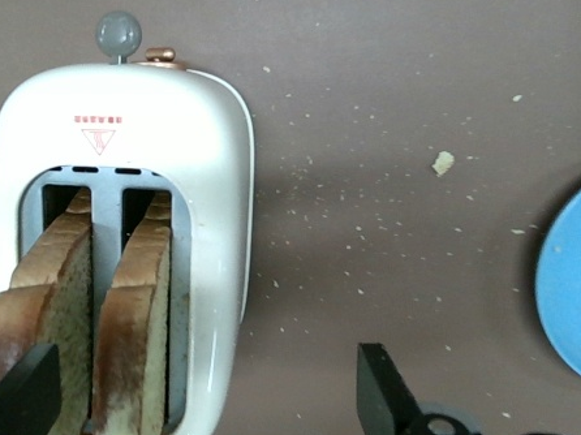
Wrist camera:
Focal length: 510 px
> If the gripper pulled the toaster sideways toward itself, which way would the toaster slide, left or right, from the camera's view?
Right
> If the image is split into two equal columns numbered 0 and 1 from the left, which holds the toaster, column 0 or column 1?
Column 0
